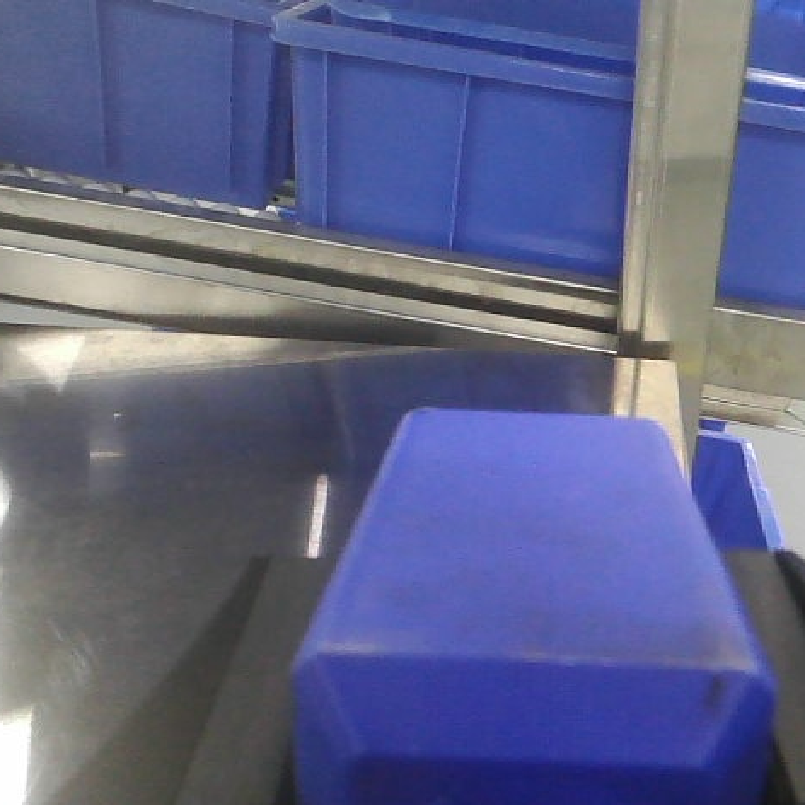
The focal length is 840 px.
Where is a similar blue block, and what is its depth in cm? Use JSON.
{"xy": [531, 647], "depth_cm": 7.4}
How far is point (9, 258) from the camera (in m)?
0.632
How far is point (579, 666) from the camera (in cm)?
7.3
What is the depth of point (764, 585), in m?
0.111
